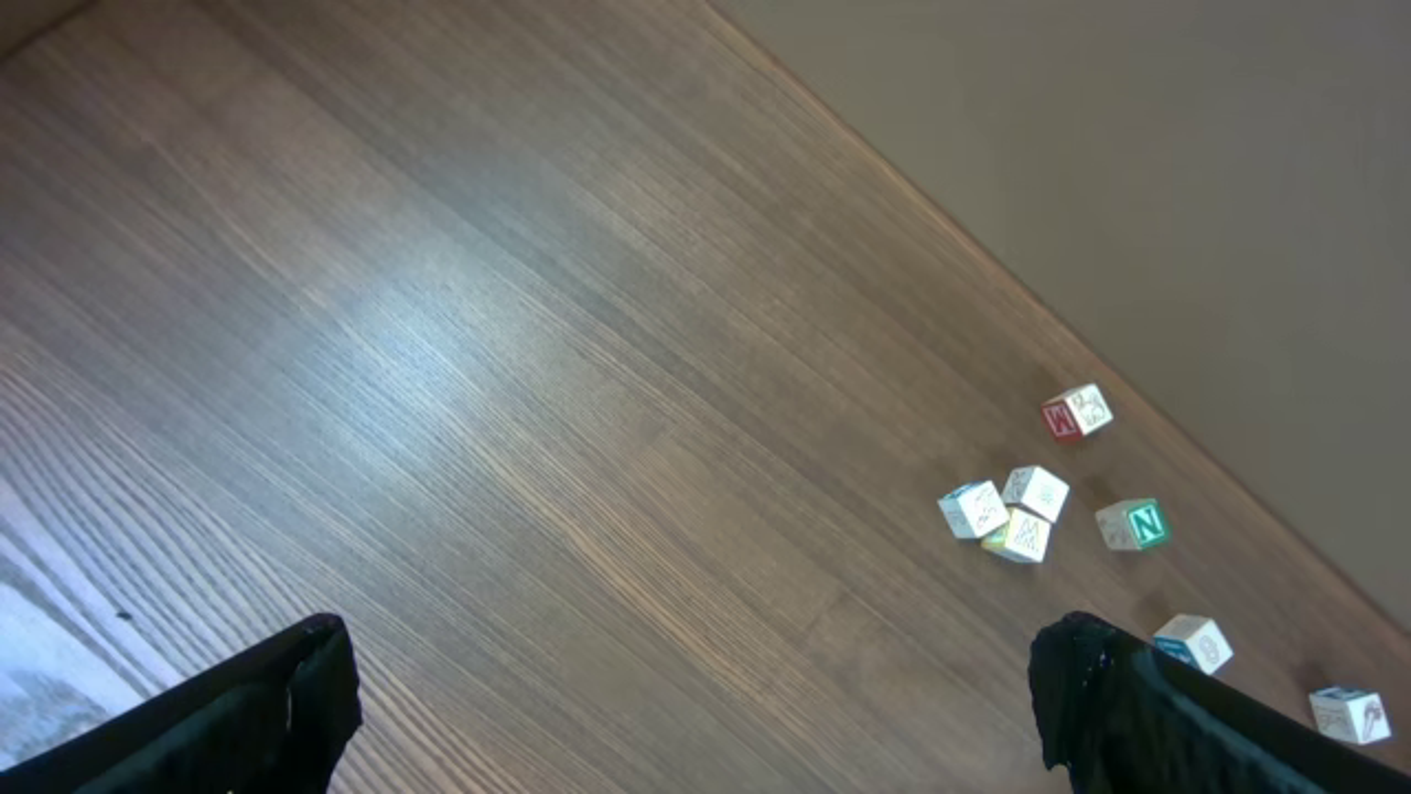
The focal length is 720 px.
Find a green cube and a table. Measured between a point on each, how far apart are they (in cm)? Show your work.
Green cube: at (1140, 523), depth ≈ 51.5 cm
Table: at (552, 398), depth ≈ 47.7 cm
Gap in the image plane ≈ 42.7 cm
Depth gap = 51.5 - 47.7 = 3.8 cm
Total distance = √(gap in the image plane² + depth gap²) = √(42.7² + 3.8²) = 42.9 cm
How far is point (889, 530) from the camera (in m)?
0.505
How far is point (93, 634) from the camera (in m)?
0.396
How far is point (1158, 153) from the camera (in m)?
0.443
